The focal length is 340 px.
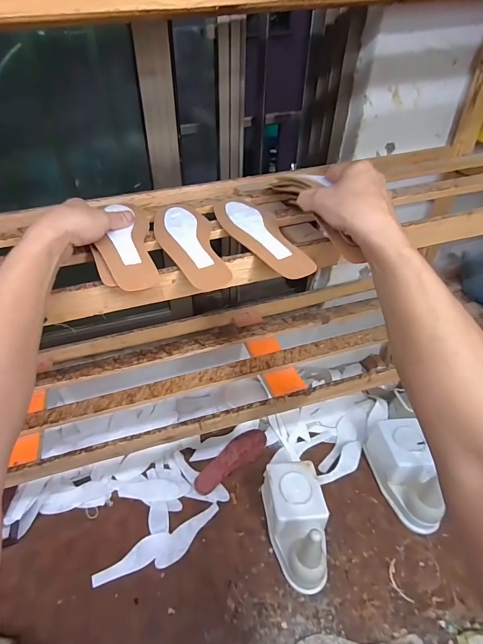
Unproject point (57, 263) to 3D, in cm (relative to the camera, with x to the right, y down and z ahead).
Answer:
(-18.5, -6.0, 31.7)

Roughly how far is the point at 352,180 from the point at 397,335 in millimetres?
160

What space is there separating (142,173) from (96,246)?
0.439 m

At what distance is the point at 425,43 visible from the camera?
60.8 centimetres

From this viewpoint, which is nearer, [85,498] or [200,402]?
[85,498]

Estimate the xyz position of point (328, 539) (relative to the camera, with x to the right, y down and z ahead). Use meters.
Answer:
(0.168, 0.446, 0.756)

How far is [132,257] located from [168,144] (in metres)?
0.340

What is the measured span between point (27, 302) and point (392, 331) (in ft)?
1.104

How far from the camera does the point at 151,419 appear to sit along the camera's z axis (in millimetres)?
883

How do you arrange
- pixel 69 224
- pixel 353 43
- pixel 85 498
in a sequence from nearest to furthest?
pixel 69 224, pixel 353 43, pixel 85 498

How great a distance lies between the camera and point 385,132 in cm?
68.3

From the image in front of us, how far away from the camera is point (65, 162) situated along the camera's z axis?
641 millimetres

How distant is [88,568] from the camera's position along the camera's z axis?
684mm

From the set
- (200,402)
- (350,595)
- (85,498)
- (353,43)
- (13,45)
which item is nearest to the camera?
(13,45)

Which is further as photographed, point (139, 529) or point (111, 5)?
point (139, 529)

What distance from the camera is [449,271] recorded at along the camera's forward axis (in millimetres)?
909

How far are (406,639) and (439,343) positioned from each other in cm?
63.4

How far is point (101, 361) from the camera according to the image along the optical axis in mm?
661

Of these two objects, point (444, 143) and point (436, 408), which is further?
point (444, 143)

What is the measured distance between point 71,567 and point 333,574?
522mm

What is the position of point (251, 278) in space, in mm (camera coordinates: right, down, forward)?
(8, -56, 425)

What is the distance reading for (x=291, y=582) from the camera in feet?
2.290

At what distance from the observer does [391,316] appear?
34.9 centimetres
